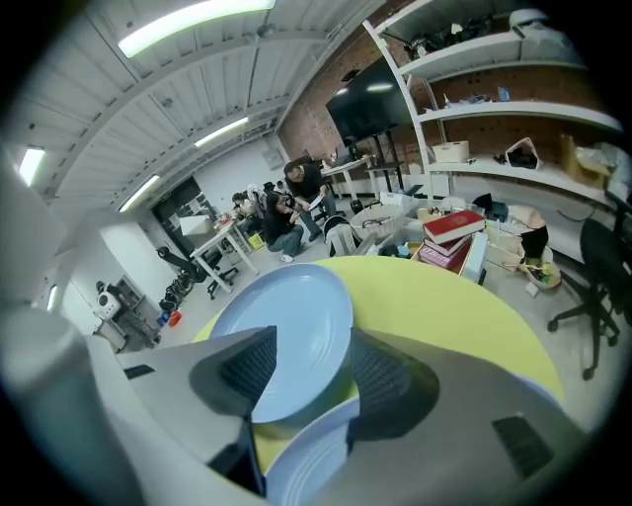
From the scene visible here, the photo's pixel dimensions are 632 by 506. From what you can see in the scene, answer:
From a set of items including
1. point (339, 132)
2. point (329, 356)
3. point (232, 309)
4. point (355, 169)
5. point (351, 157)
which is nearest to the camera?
point (329, 356)

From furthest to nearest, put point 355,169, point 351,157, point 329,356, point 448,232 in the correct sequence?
1. point 355,169
2. point 351,157
3. point 448,232
4. point 329,356

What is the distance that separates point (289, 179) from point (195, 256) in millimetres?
1505

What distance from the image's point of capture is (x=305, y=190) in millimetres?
1782

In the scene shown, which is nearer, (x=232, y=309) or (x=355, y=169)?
(x=232, y=309)

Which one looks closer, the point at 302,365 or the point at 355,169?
the point at 302,365

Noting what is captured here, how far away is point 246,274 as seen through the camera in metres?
2.199

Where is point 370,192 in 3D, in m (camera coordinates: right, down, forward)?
(1.046, -1.151, 2.476)

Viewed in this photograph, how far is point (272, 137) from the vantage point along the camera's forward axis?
409.0 centimetres

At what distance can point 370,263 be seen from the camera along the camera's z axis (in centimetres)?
25.8

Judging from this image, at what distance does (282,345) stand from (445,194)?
2.187 meters

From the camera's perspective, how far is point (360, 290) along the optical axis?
0.223m

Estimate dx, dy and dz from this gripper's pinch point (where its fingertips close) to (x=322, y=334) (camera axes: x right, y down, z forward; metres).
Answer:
(0.020, 0.052, 0.080)

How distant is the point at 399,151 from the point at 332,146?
1.480 m

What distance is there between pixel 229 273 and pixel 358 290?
281.4cm

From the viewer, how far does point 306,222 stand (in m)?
2.031

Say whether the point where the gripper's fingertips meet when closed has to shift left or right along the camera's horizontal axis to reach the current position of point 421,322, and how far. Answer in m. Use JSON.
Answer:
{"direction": "right", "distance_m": 0.133}

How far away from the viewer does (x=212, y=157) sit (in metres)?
3.311

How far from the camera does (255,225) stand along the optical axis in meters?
3.174

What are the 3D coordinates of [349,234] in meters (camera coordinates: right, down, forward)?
(0.300, -0.176, 1.211)

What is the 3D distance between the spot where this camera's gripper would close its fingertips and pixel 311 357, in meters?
0.096

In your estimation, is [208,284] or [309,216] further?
[208,284]

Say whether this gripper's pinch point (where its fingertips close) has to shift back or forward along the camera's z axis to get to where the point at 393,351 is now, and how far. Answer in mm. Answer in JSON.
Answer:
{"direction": "back", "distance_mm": 35}

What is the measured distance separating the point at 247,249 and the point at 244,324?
3152 millimetres

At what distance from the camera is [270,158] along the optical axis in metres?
4.319

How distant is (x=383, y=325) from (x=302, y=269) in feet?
0.552

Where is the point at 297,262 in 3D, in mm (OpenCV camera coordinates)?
(-185, 79, 1817)
